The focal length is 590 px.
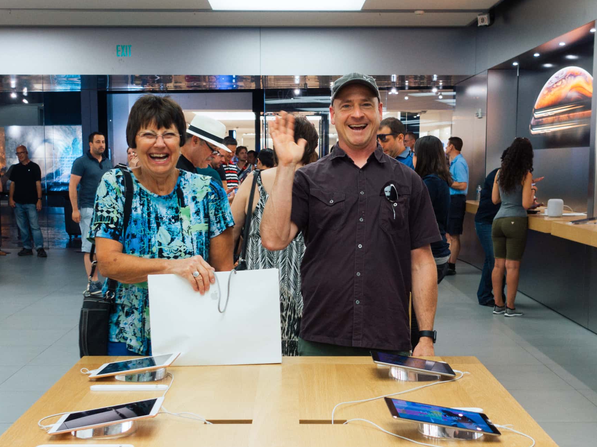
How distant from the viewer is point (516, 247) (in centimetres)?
564

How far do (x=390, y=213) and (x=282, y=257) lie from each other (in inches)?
23.7

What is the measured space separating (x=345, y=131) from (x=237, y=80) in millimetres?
6823

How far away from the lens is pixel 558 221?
5.21 metres

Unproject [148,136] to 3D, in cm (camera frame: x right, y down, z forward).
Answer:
(-50, -29, 193)

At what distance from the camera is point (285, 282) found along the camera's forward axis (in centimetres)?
245

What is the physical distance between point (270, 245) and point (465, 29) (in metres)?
7.25

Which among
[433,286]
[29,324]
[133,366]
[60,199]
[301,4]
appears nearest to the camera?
[133,366]

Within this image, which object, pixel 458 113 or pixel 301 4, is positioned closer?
pixel 301 4

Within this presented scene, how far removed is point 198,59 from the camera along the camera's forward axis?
8225 millimetres

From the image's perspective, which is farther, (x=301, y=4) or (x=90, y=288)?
(x=301, y=4)

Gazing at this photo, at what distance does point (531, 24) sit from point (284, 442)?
6.15 metres

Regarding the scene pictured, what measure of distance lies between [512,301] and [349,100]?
442 centimetres

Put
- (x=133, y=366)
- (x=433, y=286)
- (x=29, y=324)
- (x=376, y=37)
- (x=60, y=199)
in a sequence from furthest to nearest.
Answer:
(x=60, y=199)
(x=376, y=37)
(x=29, y=324)
(x=433, y=286)
(x=133, y=366)

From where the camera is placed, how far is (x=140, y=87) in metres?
9.19

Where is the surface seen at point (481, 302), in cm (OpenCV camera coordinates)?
(189, 82, 616)

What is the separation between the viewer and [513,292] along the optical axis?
5.75 meters

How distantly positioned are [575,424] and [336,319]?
1.99 meters

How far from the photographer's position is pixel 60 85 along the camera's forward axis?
29.0ft

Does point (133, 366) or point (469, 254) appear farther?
point (469, 254)

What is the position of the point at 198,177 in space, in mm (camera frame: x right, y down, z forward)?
(-357, -166, 2072)

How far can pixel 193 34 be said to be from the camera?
822 centimetres

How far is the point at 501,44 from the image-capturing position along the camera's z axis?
7213 mm
